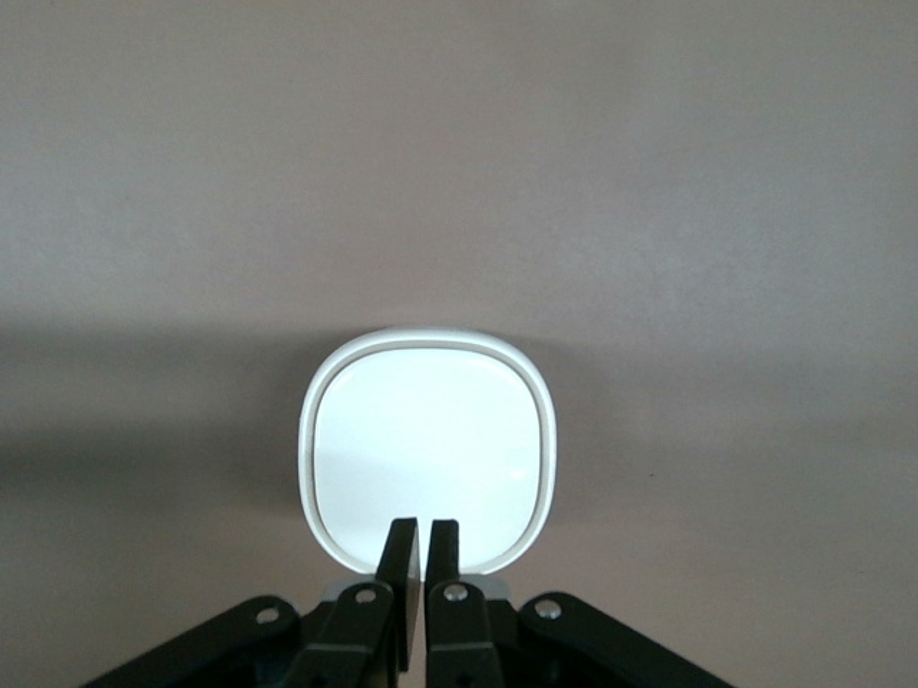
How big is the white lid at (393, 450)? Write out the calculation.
Actual span ≈ 12.9 cm
Edges: (299, 450), (554, 450)
Span in pixels = 554 − 299 = 255 px
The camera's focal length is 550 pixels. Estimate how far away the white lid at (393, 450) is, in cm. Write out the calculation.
Depth = focal length × actual span ÷ span in pixels = 550 × 12.9 ÷ 255 = 27.8 cm
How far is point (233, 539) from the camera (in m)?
0.41
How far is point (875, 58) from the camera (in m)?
0.41
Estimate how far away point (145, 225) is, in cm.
38.9
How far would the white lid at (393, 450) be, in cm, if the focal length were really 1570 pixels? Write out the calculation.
Depth = focal length × actual span ÷ span in pixels = 1570 × 12.9 ÷ 255 = 79.4 cm
